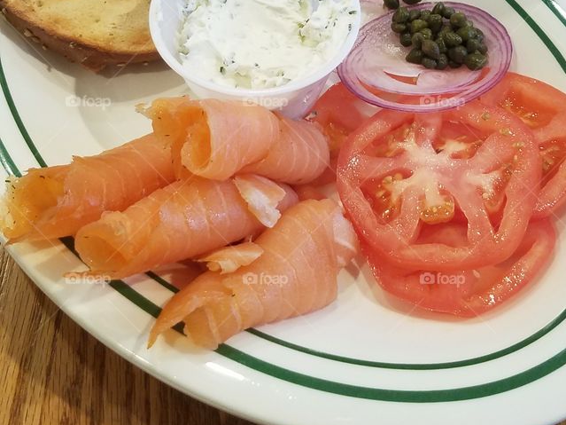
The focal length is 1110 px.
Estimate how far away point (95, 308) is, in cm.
34.0
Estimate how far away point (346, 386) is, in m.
0.33
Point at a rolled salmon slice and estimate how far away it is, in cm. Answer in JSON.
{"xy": [173, 226], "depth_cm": 34.2}
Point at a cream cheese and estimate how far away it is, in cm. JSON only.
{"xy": [256, 28], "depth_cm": 39.8}
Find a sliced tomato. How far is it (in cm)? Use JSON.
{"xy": [441, 184], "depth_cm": 37.4}
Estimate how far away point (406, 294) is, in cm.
36.0
